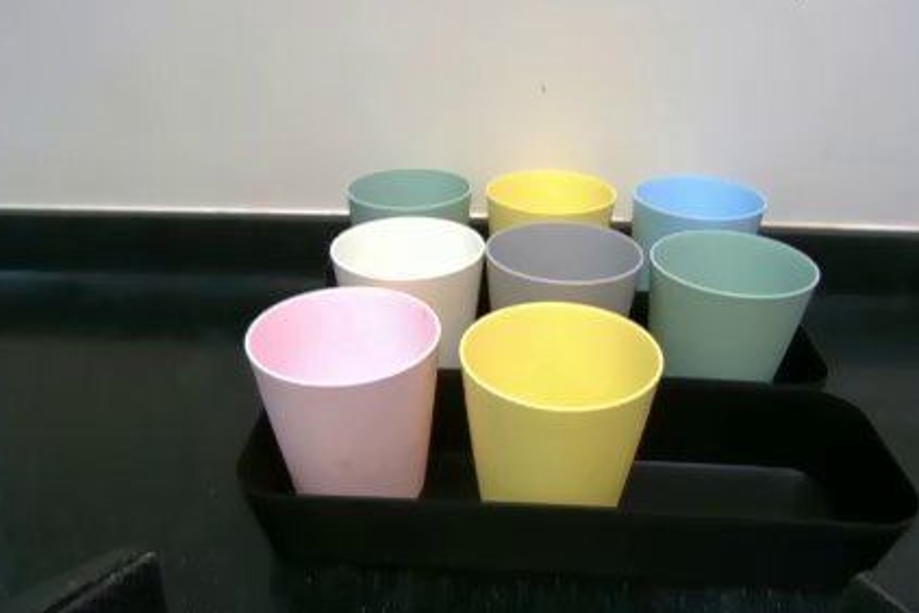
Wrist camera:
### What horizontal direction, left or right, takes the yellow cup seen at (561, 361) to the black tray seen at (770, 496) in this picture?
Right

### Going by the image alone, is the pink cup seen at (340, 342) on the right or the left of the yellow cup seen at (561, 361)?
Left

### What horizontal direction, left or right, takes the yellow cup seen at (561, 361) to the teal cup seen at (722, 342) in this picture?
Right

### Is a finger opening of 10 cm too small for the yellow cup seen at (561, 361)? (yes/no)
No

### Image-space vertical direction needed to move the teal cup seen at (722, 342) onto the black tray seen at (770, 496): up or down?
Down

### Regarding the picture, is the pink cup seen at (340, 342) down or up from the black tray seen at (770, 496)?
Up

